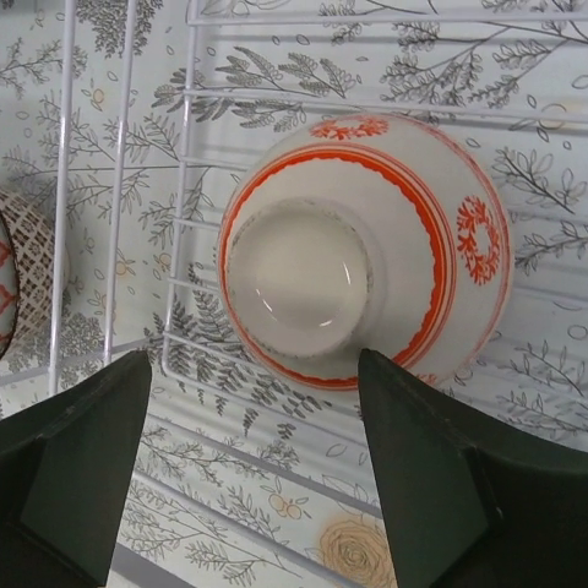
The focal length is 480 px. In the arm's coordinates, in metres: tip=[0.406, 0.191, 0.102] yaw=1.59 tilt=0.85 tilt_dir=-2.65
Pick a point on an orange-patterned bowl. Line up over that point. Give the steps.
Orange-patterned bowl: at (364, 235)
Where the gripper would land: (340, 317)
Gap right in the picture ≈ 0.034 m
Gap up in the picture ≈ 0.038 m
Picture right, in the arm's axes = (cos(yaw), sin(yaw)) = (cos(1.59), sin(1.59)) = (-0.019, 1.000)
Picture up, in the arm's axes = (-sin(yaw), cos(yaw)) = (-1.000, -0.019)
Move = gap right × picture right + gap up × picture up = 0.034 × (-0.019, 1.000) + 0.038 × (-1.000, -0.019) = (-0.039, 0.033) m
New position = tip + move = (0.406, 0.191) + (-0.039, 0.033) = (0.367, 0.224) m
Length of the move = √((-0.039)² + 0.033²) = 0.051 m
Lined up to begin with (within 0.02 m)? 0.051 ≥ 0.02, so no
